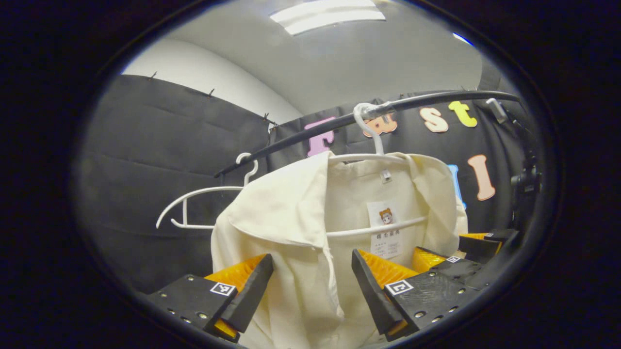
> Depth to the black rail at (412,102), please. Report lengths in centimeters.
17.4cm.
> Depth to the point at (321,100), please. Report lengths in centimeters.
238.5cm.
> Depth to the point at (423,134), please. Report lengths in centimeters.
78.0cm.
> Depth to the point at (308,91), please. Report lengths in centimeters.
219.1cm.
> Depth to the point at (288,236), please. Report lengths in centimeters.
10.6cm.
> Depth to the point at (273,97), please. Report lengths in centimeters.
202.5cm.
